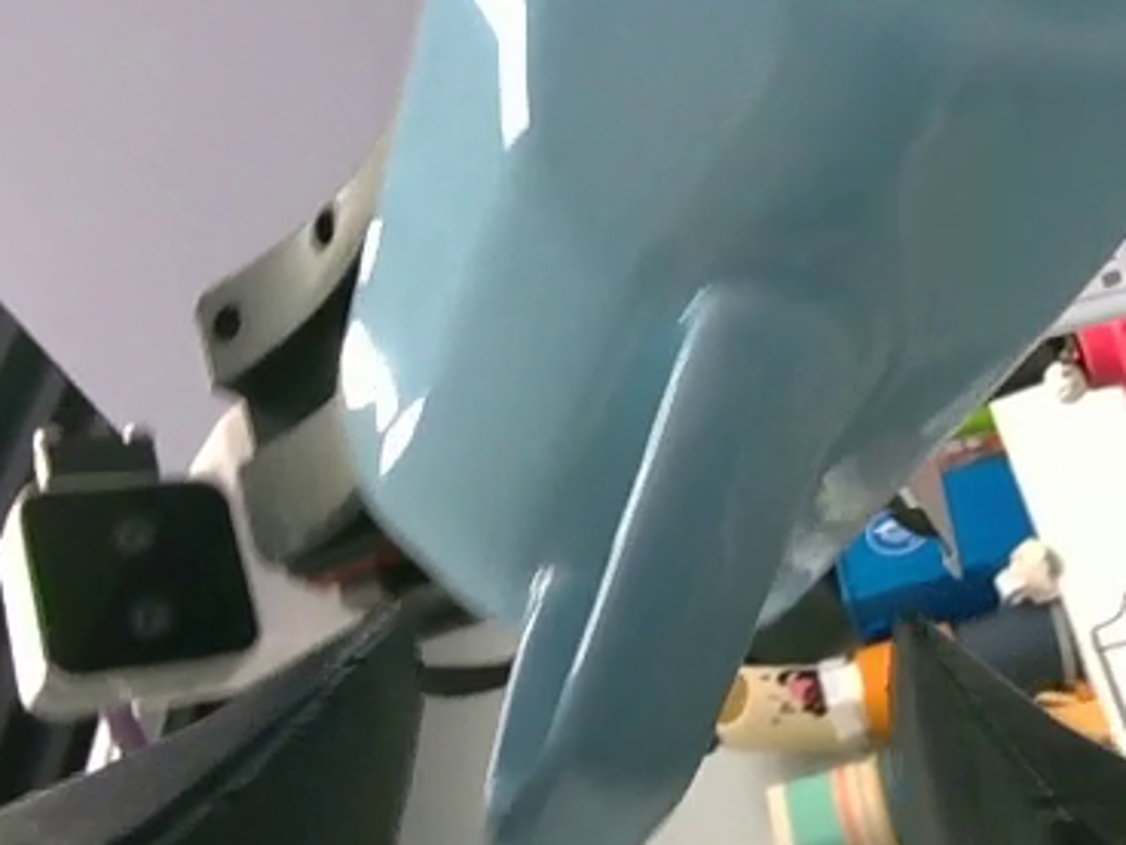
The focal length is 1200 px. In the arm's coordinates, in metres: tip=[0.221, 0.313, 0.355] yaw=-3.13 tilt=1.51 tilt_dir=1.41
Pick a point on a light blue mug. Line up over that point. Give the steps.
Light blue mug: pixel (815, 56)
Going straight down, the gripper lands: right of the image
Gap right in the image ≈ -0.067 m
Gap up in the image ≈ 0.013 m
Image right, in the arm's axes = (cos(yaw), sin(yaw)) = (cos(-3.13), sin(-3.13)) = (-1.000, -0.012)
Image up, in the arm's axes = (-sin(yaw), cos(yaw)) = (0.012, -1.000)
Move = gap right × image right + gap up × image up = -0.067 × (-1.000, -0.012) + 0.013 × (0.012, -1.000) = (0.067, -0.012) m
New position = tip + move = (0.221, 0.313) + (0.067, -0.012) = (0.288, 0.301) m
Length of the move = √(0.067² + (-0.012)²) = 0.068 m
Lined up to begin with (within 0.02 m)? 0.068 ≥ 0.02, so no
